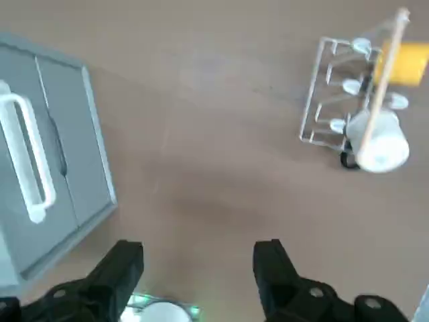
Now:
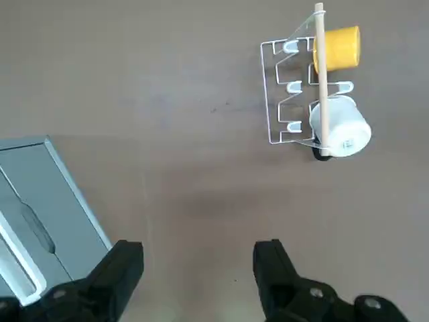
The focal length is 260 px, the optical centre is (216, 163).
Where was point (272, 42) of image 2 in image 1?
[334, 41]
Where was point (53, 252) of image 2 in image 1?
[64, 174]
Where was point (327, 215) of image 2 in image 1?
[330, 226]
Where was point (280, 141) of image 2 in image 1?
[310, 140]
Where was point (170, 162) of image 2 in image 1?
[197, 127]
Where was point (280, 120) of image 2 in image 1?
[317, 119]
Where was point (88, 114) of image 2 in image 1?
[132, 54]
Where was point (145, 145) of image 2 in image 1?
[178, 103]
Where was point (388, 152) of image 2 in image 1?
[408, 184]
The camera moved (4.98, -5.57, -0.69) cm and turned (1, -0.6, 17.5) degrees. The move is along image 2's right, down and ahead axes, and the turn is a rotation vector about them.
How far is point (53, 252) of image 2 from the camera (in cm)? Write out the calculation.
Match in image 1: (64, 174)
Lens distortion: small
Without the rotation = (64, 174) rotated by (-1, 0.6, -17.5) degrees = (78, 223)
Disparity in y = 223 − 252 = -29 px
Pixels from centre = 223 − 163 = 60 px
Depth = (focal length × move down − pixels from centre × move ahead) / disparity = (260 × (-5.57) − 60 × (-0.69)) / (-29) = (-1448.2 − (-41.4)) / (-29) = -1406.8 / (-29) = 48.5 cm
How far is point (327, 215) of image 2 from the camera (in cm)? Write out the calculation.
Match in image 1: (330, 226)
Lens distortion: small
Without the rotation = (330, 226) rotated by (-1, 0.6, -17.5) degrees = (348, 193)
Disparity in y = 193 − 215 = -22 px
Pixels from centre = 193 − 163 = 30 px
Depth = (focal length × move down − pixels from centre × move ahead) / disparity = (260 × (-5.57) − 30 × (-0.69)) / (-22) = (-1448.2 − (-20.7)) / (-22) = -1427.5 / (-22) = 64.9 cm
